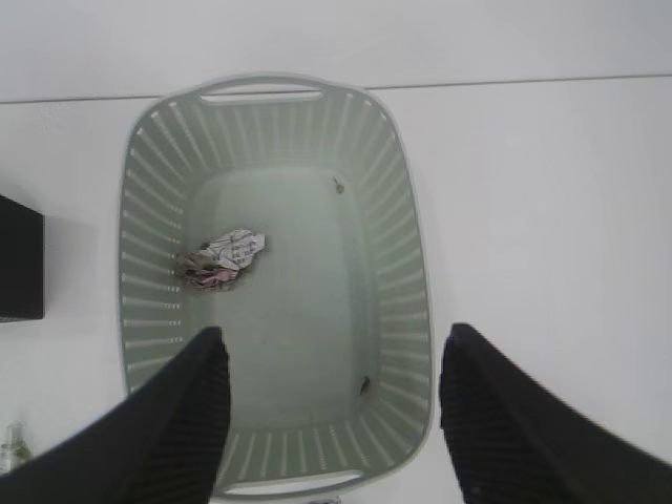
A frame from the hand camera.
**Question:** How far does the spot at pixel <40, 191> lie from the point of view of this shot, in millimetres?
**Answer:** 353 mm.

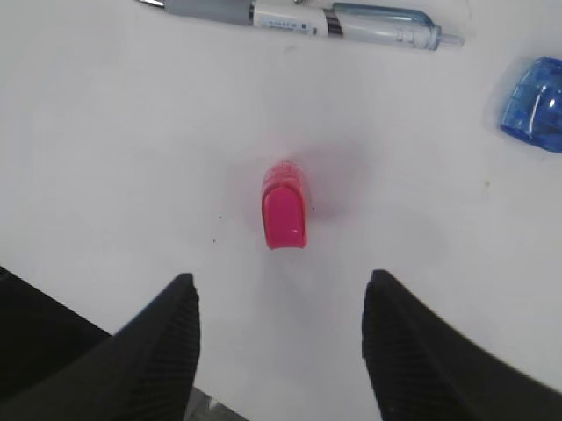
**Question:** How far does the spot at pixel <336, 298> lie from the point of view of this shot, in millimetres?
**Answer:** 236 mm.

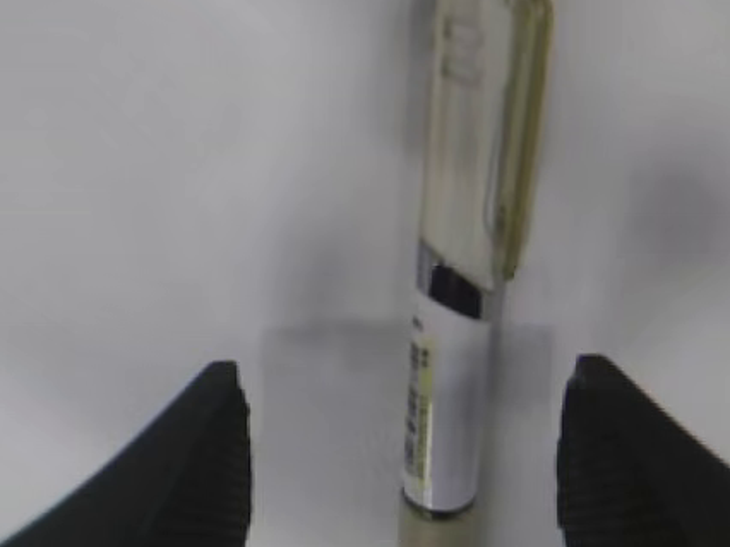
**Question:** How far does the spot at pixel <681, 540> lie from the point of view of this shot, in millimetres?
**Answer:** 76 mm.

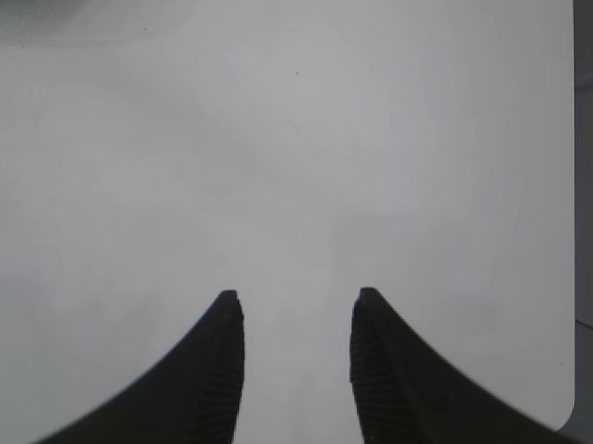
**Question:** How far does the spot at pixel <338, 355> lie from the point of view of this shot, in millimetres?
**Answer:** 349 mm.

